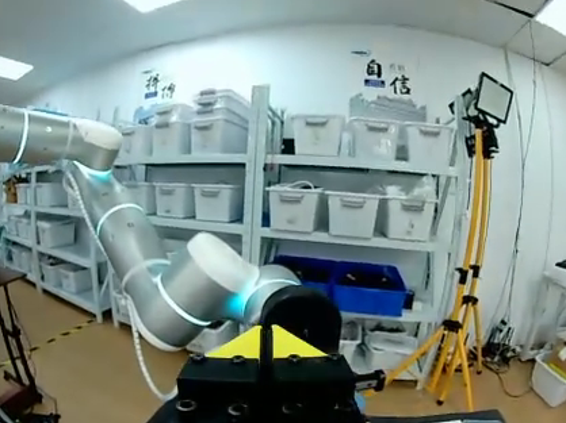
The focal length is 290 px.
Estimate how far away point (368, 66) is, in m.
1.85
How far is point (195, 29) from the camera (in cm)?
207.6
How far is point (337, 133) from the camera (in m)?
1.46
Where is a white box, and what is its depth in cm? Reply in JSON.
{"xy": [215, 200], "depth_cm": 173.3}
